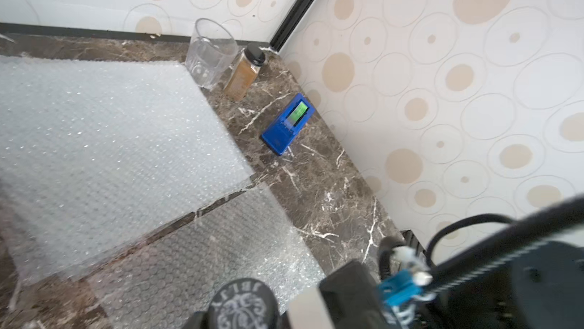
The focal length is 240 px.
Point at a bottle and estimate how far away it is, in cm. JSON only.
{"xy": [253, 57], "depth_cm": 47.0}
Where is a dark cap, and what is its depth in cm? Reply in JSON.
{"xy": [243, 306], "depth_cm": 8.7}
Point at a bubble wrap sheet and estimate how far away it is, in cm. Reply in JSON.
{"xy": [241, 241], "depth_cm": 39.6}
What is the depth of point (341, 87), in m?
0.758
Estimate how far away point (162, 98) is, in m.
0.415
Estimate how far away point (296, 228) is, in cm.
48.6
